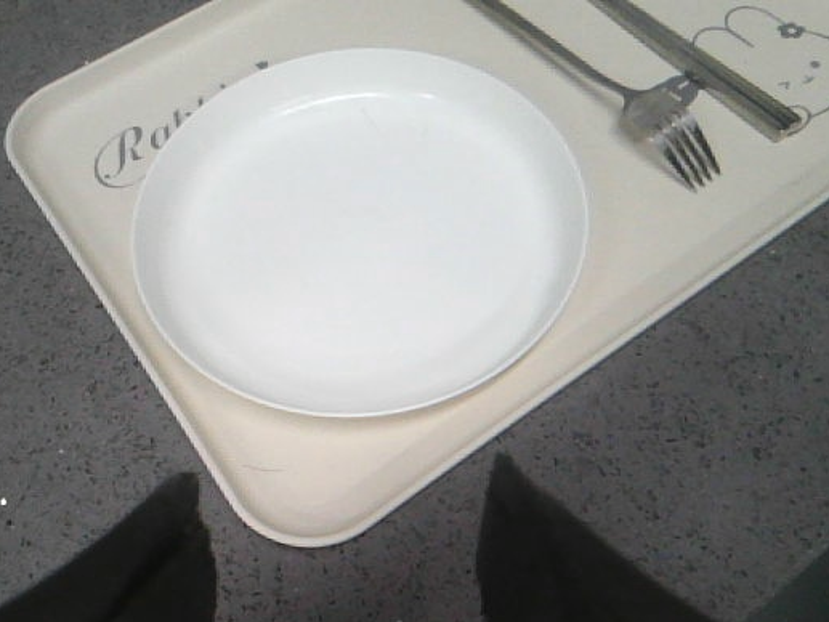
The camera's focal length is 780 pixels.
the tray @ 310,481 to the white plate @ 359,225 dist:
11.6 cm
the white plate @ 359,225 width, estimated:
18.4 cm
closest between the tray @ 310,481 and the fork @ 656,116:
The tray
